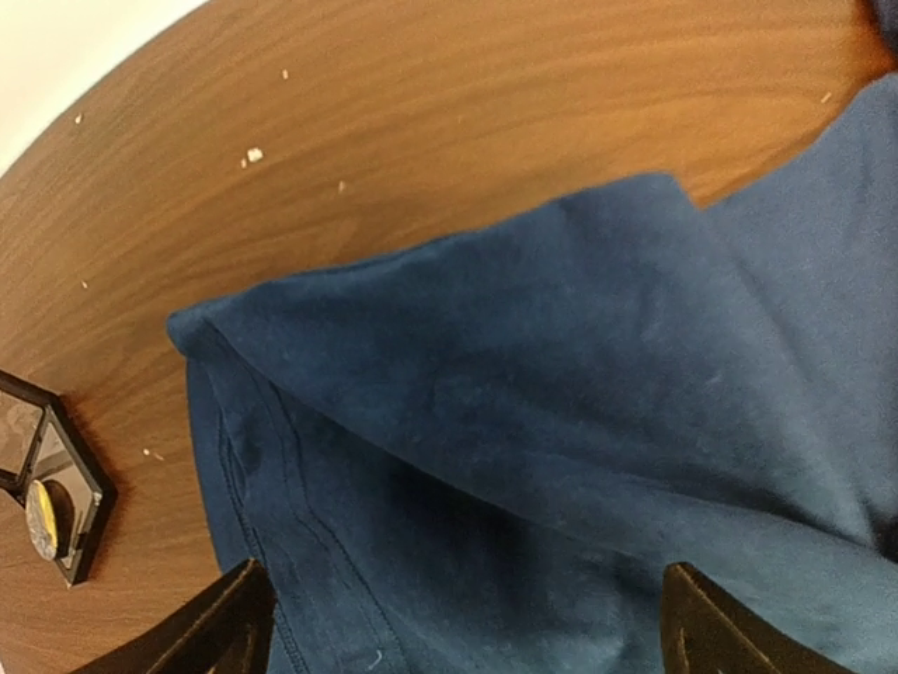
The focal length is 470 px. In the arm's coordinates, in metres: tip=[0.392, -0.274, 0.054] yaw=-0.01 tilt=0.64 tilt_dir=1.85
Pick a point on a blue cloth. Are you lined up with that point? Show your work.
Blue cloth: pixel (466, 438)
Spot straight below the gripper: (495, 551)
Gap right in the image: about -0.009 m
Gap up in the image: about 0.036 m
Image right, in the arm's axes = (cos(yaw), sin(yaw)) = (cos(-0.01), sin(-0.01)) = (1.000, -0.010)
Image up, in the arm's axes = (-sin(yaw), cos(yaw)) = (0.010, 1.000)
Move = gap right * image right + gap up * image up = -0.009 * (1.000, -0.010) + 0.036 * (0.010, 1.000) = (-0.009, 0.036) m
Goal = tip + move = (0.392, -0.274) + (-0.009, 0.036) = (0.383, -0.238) m
Length of the move = sqrt((-0.009)^2 + 0.036^2) = 0.037 m
Lined up (within 0.02 m)? 0.037 >= 0.02, so no
